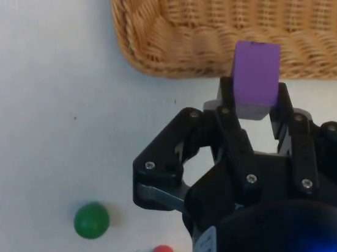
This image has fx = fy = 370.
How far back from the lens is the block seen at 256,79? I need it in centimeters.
20.9
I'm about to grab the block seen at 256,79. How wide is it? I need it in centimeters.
2.6
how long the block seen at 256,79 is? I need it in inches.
1.8
